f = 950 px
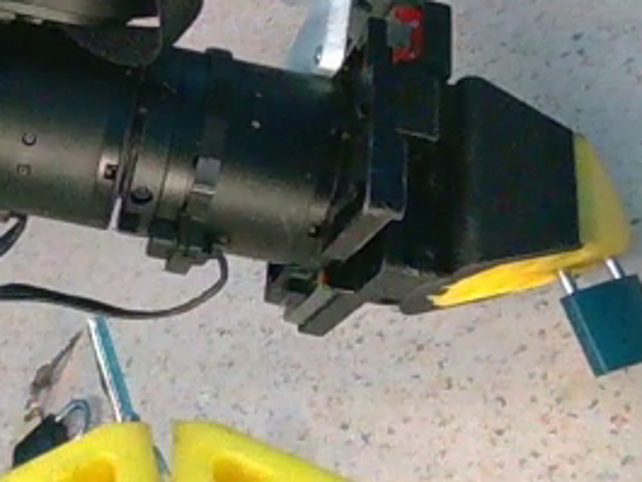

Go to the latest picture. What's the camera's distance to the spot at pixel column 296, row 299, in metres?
0.298 metres
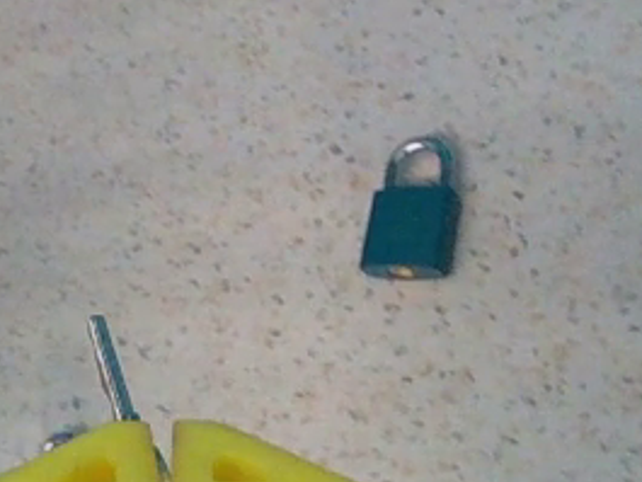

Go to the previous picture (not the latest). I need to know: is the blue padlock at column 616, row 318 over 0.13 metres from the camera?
Yes
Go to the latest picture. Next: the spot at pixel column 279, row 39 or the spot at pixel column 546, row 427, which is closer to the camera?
The spot at pixel column 546, row 427
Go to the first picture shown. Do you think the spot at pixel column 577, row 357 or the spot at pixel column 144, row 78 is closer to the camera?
The spot at pixel column 144, row 78
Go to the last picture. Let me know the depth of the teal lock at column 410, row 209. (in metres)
0.273 metres
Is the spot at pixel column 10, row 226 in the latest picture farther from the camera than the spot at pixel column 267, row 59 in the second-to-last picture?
No
